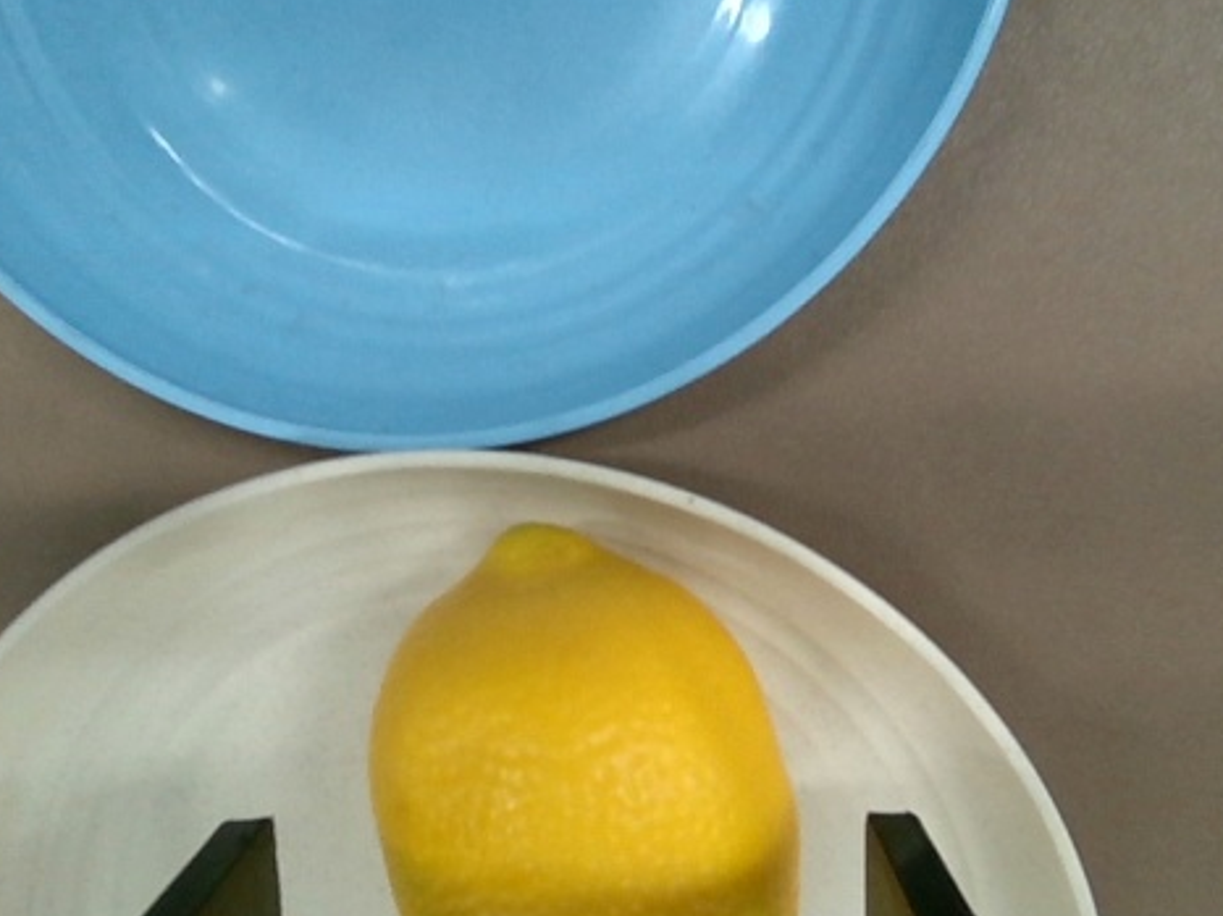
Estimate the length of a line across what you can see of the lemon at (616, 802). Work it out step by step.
True span ≈ 6.0 cm
Edge pixels: (387, 860), (780, 761)
Apparent span = sqrt((780 - 387)^2 + (860 - 761)^2) = 405 px
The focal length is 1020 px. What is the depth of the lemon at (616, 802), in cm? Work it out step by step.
Depth = focal length * true span / apparent span = 1020 * 6.0 / 405 = 15.1 cm
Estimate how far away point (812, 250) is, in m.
0.164
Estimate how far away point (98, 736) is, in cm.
18.7
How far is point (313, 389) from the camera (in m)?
0.169
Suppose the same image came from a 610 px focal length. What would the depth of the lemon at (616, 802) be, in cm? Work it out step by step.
Depth = focal length * true span / apparent span = 610 * 6.0 / 405 = 9.0 cm
